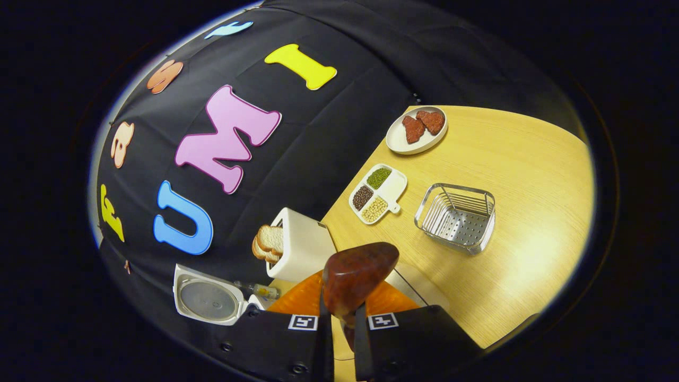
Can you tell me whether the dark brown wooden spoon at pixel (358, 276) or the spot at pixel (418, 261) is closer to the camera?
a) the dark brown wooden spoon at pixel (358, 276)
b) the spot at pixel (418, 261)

a

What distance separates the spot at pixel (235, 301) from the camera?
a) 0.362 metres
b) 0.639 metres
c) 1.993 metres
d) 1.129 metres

a

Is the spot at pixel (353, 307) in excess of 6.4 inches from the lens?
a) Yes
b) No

b

